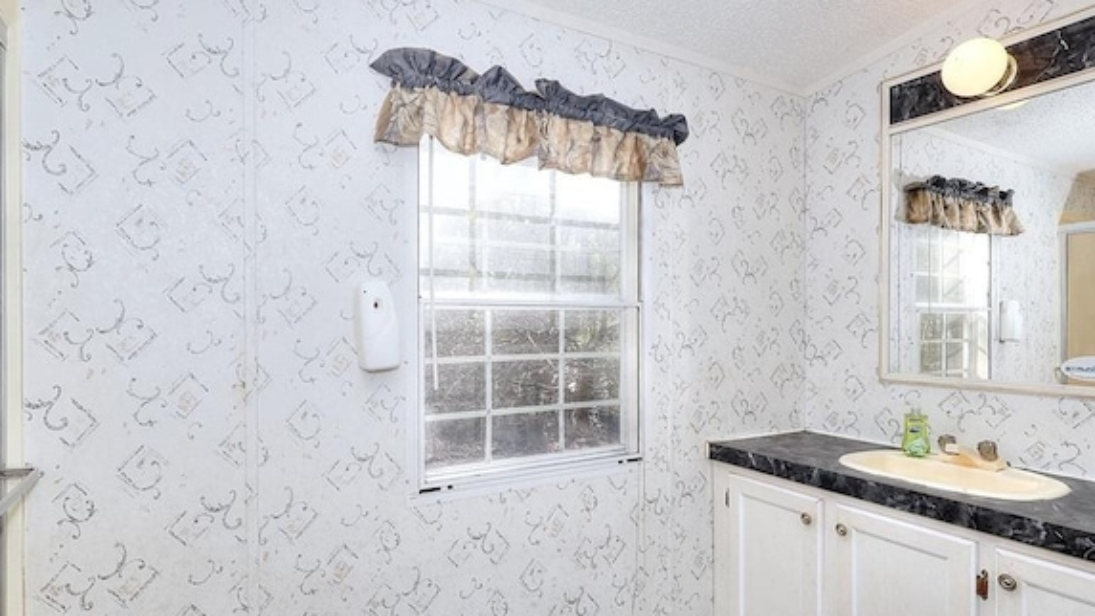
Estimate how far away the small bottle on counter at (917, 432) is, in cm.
210.0
